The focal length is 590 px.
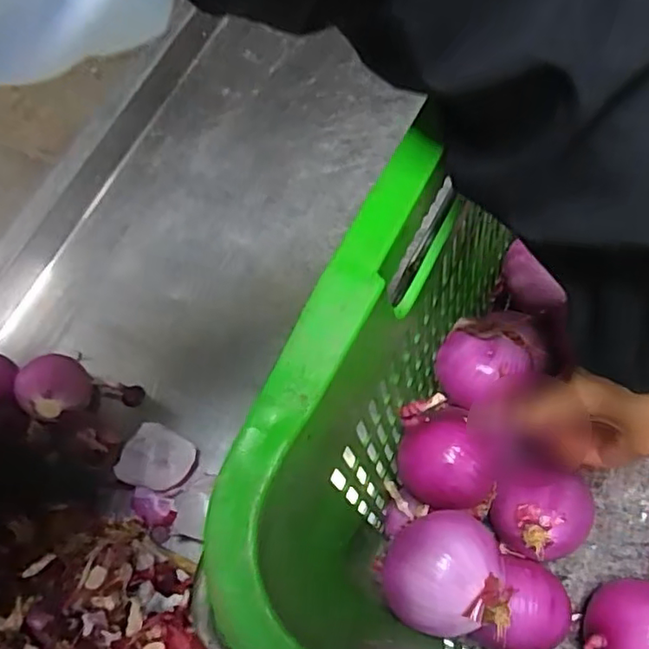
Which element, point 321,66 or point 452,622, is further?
point 321,66

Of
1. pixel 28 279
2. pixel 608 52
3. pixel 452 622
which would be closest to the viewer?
pixel 608 52

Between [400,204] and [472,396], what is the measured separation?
0.18 metres

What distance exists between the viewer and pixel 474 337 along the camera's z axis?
394mm

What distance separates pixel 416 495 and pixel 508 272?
21.4 cm

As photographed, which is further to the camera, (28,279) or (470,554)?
(28,279)

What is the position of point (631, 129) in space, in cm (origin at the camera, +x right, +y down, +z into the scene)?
(11.6, -7.3, 21.9)

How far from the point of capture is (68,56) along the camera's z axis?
0.710ft

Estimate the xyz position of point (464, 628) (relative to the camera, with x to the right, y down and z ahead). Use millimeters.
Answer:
(84, 183, 326)

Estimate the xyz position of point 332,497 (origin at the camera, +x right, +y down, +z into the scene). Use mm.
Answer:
(5, 91, 301)

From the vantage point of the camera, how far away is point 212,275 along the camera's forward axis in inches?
24.01

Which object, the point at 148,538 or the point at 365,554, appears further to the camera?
the point at 148,538

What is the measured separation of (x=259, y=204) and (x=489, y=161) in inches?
15.90

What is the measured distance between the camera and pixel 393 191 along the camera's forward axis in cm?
26.6

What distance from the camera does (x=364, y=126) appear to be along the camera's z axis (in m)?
0.64

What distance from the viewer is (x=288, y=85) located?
25.94 inches

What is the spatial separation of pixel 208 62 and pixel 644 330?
1.864 ft

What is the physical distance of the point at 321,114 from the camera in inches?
25.46

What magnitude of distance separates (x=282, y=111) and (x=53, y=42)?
1.541 feet

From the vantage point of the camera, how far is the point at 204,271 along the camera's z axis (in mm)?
612

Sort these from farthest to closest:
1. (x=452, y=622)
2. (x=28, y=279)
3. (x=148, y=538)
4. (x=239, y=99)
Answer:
(x=239, y=99) → (x=28, y=279) → (x=148, y=538) → (x=452, y=622)

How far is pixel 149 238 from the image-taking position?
62.6cm

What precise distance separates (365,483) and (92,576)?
9.80 inches
